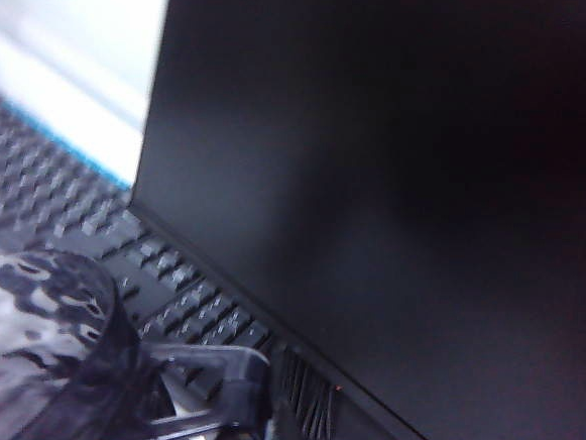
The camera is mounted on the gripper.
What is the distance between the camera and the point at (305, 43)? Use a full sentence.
The point at (305, 43) is at a depth of 217 mm.

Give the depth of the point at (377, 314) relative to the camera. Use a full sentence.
The camera sees the point at (377, 314) at a depth of 250 mm.

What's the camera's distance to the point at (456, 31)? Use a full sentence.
The camera sees the point at (456, 31) at a depth of 178 mm.

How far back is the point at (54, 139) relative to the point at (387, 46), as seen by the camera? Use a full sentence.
The point at (54, 139) is more remote from the camera than the point at (387, 46) by 286 mm.

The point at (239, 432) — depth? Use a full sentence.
The point at (239, 432) lies at roughly 81 mm from the camera.

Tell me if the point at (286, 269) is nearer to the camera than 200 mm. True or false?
False.

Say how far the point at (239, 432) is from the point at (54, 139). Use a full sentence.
Going straight from the point at (239, 432) to the point at (54, 139) covers 479 mm.

